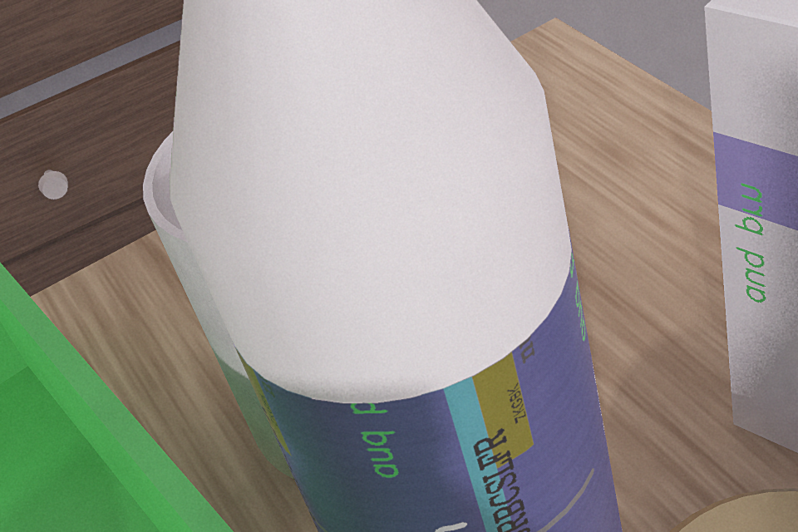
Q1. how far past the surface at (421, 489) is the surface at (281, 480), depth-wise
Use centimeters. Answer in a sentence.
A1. The distance from the camera to the surface at (281, 480) minus the distance to the surface at (421, 489) comes out to 17.1 centimeters.

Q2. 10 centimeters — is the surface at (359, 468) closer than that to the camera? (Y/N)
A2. N

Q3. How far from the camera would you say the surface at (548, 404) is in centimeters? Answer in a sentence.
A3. The distance between the camera and the surface at (548, 404) comes out to 25.8 centimeters.

